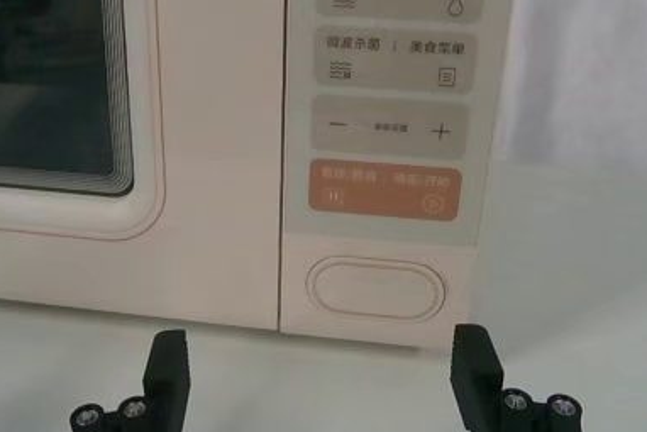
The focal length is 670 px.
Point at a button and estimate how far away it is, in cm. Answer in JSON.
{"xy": [363, 287], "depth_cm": 28.2}
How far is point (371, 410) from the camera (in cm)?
27.5
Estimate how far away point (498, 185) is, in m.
0.474
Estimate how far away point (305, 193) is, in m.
0.269
